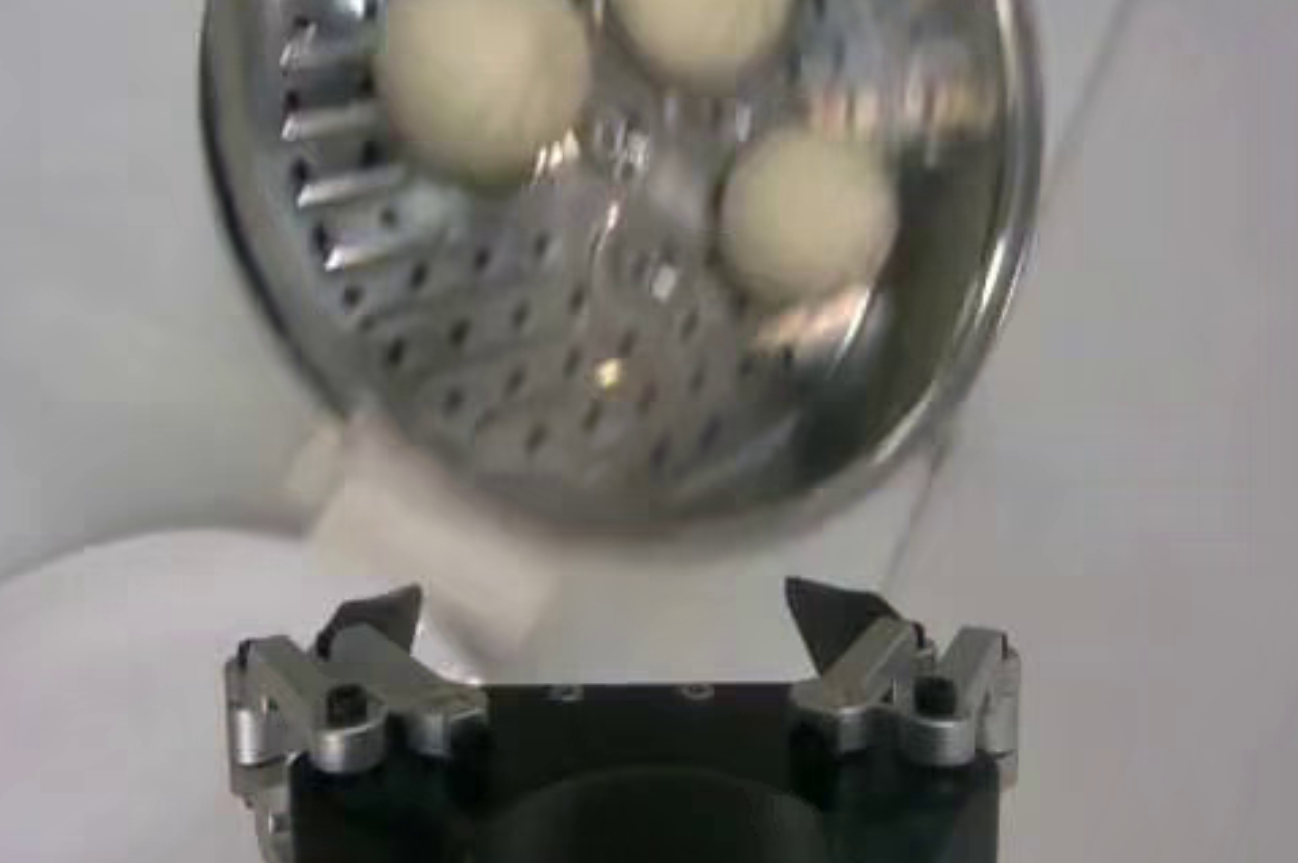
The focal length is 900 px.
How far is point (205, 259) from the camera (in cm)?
43.2
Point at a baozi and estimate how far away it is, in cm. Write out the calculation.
Pixel: (481, 58)
Endpoints: (383, 38), (590, 82)
Apparent size = sqrt((590 - 383)**2 + (82 - 38)**2) = 212 px
Physical size ~ 6.9 cm
Depth = focal length * physical size / apparent size = 900 * 6.9 / 212 = 29.3 cm
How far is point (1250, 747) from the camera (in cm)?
72.2
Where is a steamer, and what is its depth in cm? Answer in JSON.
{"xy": [563, 348], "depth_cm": 34.5}
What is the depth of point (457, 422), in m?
0.330
